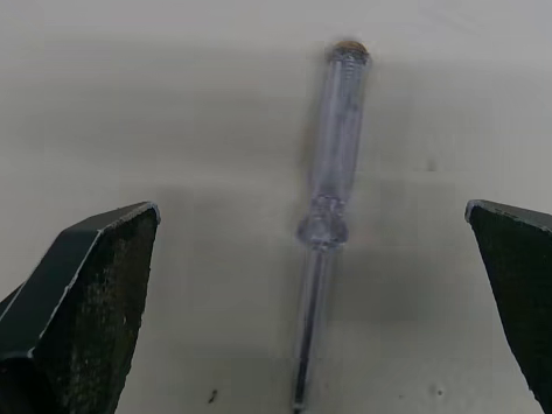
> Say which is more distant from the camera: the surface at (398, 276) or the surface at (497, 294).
The surface at (398, 276)
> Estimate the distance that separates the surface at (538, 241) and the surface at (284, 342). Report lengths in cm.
6.3 cm
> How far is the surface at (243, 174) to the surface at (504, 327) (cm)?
7.3 cm
